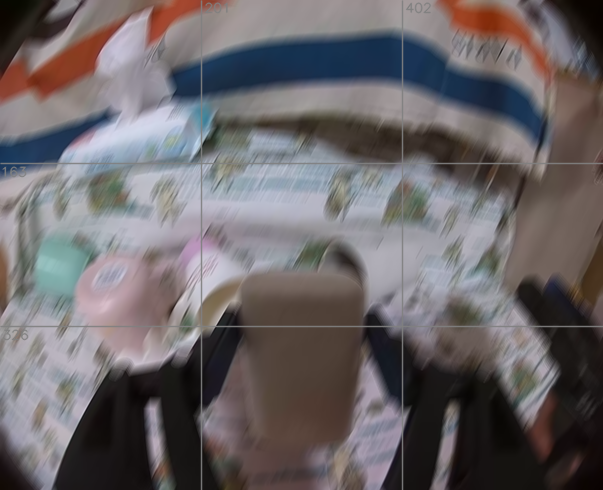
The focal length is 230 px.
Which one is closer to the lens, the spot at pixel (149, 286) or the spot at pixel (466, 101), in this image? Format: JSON {"answer": "spot at pixel (149, 286)"}
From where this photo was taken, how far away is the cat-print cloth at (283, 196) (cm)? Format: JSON {"answer_cm": 25.0}
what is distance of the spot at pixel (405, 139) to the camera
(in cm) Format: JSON {"answer_cm": 38.8}
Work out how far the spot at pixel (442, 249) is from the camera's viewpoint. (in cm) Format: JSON {"answer_cm": 34.8}
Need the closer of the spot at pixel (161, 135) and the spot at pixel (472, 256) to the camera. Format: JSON {"answer": "spot at pixel (161, 135)"}
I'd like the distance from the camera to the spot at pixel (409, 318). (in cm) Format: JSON {"answer_cm": 26.7}
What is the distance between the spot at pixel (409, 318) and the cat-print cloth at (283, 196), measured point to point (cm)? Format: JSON {"answer_cm": 21.8}
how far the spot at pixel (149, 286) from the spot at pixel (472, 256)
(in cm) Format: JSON {"answer_cm": 51.0}
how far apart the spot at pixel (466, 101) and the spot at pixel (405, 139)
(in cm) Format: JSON {"answer_cm": 17.0}
